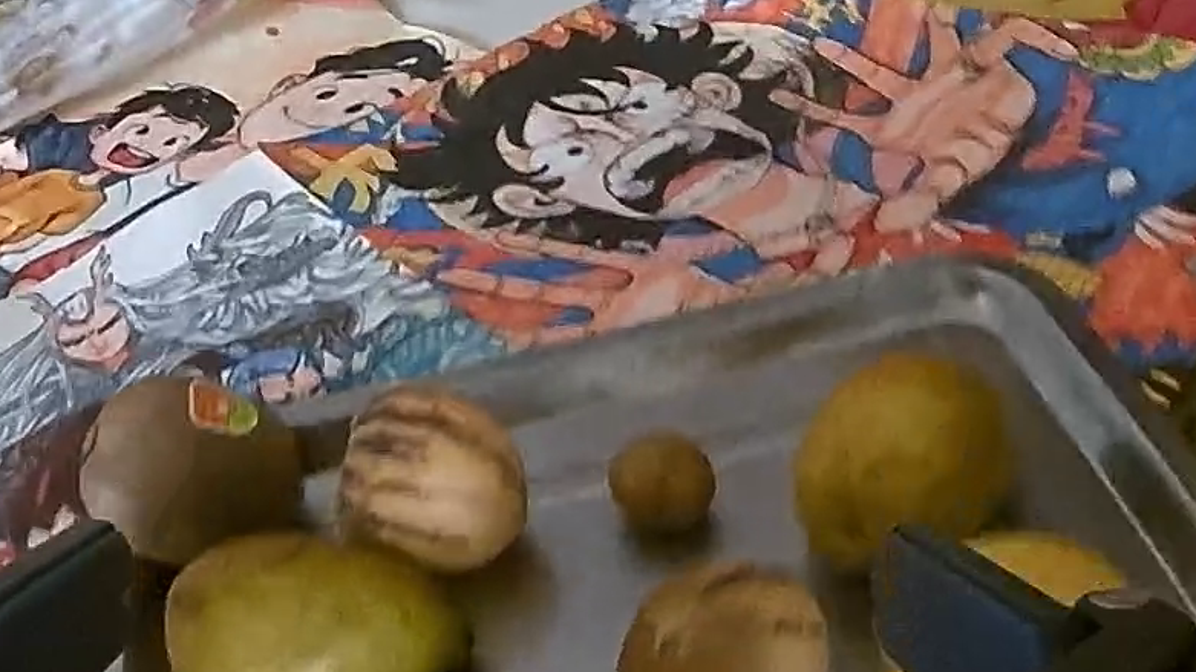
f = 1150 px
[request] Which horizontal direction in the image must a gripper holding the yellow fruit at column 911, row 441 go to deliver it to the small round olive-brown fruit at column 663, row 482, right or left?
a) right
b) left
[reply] b
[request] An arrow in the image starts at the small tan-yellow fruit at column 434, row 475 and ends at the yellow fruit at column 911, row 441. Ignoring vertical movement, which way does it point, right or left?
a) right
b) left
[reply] a
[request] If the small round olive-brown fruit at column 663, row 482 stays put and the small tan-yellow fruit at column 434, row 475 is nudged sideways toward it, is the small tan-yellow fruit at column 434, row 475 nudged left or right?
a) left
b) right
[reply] b
